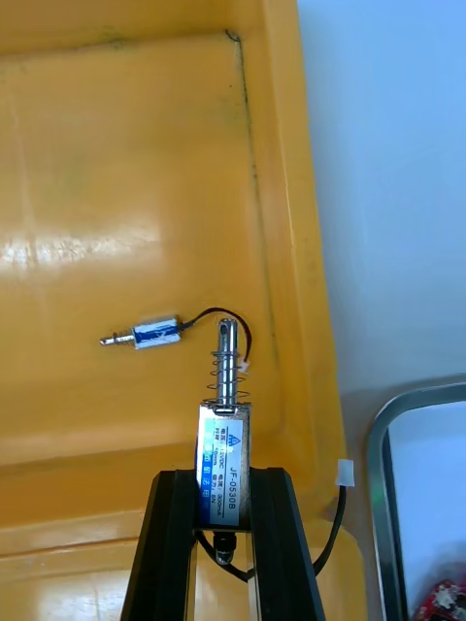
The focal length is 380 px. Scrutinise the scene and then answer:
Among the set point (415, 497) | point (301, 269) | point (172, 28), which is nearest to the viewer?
point (301, 269)

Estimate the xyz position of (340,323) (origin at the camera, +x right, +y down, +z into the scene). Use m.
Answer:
(0.080, 0.015, 0.261)

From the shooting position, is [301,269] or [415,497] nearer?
[301,269]

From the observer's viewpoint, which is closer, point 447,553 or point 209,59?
point 209,59

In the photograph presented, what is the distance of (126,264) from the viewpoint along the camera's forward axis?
25.3 cm

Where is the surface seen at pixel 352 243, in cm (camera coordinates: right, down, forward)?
(8.7, -3.9, 25.8)

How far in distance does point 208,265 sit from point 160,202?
0.171 feet

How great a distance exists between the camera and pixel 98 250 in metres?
0.252

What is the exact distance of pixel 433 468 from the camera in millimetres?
265

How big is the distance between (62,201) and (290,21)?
169mm

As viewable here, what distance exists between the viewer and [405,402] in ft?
0.765

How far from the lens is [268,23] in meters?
0.184

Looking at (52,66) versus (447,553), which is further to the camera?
(447,553)

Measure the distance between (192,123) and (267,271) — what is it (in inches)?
4.29

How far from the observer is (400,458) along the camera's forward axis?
0.864ft

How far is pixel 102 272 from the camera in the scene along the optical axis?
0.831 feet

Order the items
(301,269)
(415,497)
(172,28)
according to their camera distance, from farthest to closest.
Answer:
(415,497) → (172,28) → (301,269)

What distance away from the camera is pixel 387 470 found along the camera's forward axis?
0.859ft

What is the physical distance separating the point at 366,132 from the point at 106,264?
0.195 m

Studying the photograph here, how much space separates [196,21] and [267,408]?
254 millimetres

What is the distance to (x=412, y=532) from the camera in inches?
10.51

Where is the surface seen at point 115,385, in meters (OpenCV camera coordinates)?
(-0.073, 0.057, 0.257)

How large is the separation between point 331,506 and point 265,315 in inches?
4.63
